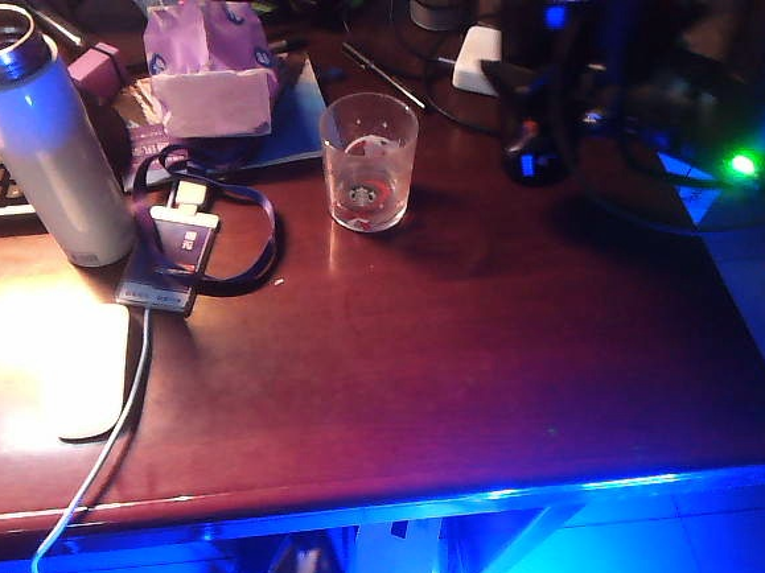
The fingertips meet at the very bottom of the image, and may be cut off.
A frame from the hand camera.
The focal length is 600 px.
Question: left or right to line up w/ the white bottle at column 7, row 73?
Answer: left

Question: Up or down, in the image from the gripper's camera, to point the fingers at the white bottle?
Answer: up

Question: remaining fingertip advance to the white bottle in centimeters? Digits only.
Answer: 31.9

